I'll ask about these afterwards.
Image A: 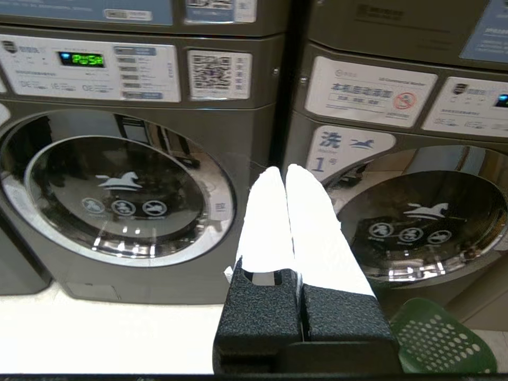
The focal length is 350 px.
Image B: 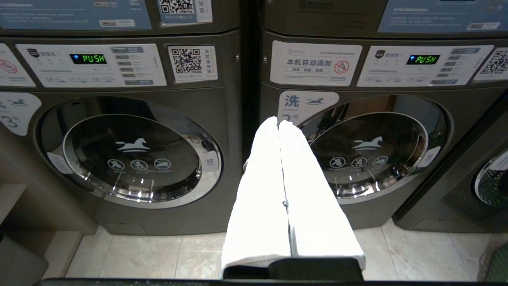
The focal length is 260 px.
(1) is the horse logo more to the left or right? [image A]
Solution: left
